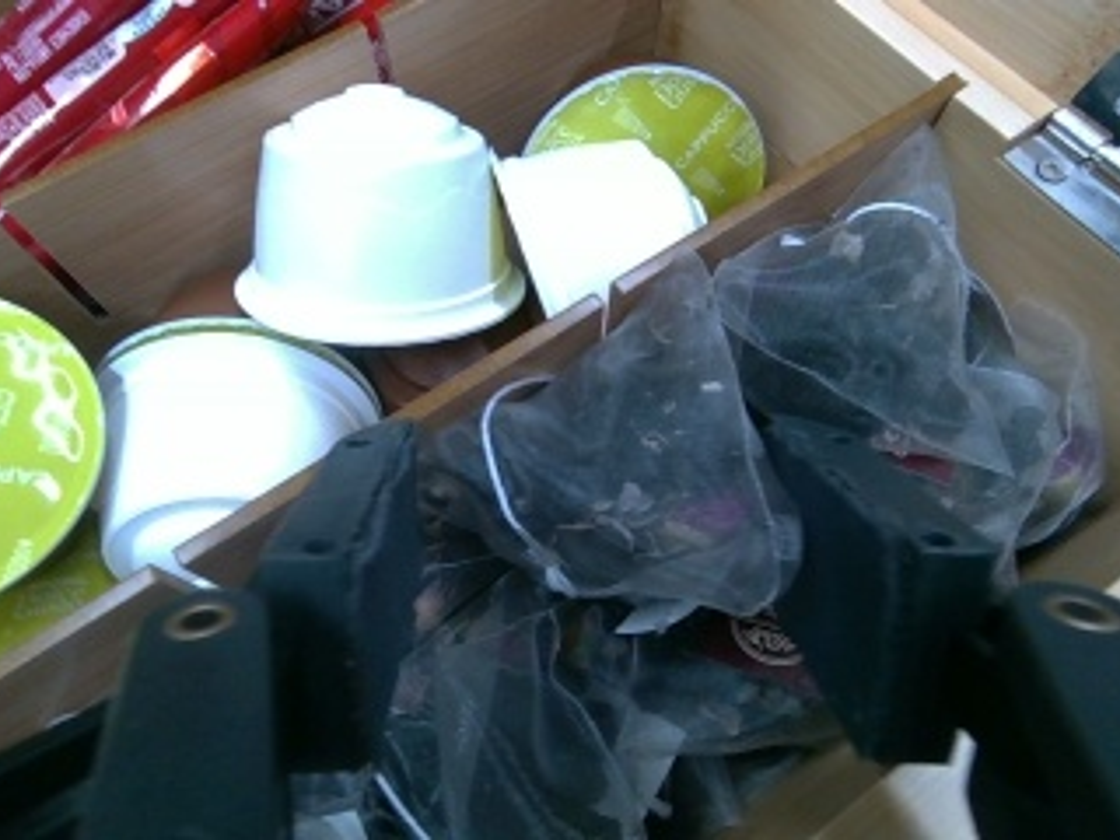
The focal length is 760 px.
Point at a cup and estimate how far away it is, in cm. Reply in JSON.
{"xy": [379, 271], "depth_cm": 12.0}
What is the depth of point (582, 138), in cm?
14.4
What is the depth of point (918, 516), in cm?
6.9
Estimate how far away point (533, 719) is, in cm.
10.2
